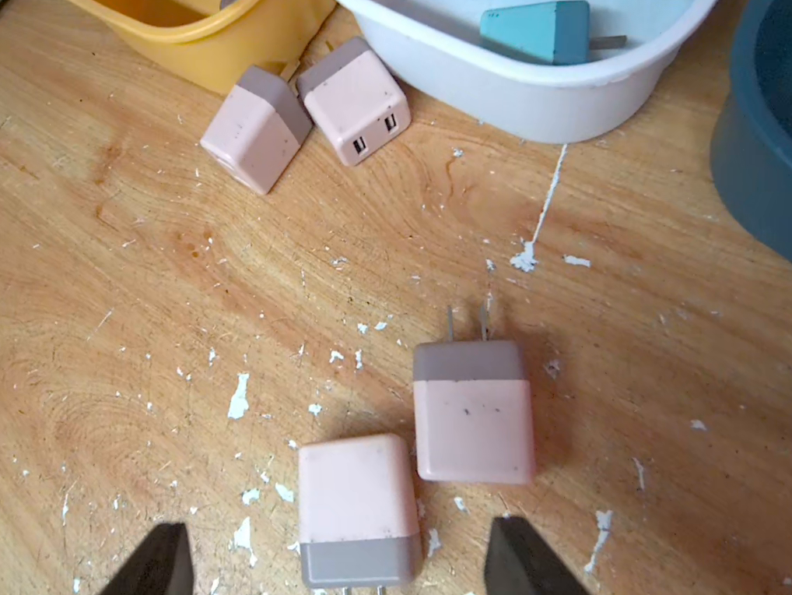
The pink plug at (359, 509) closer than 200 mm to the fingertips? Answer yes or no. yes
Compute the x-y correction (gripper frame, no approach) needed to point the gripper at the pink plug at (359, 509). 7 mm right; 73 mm down
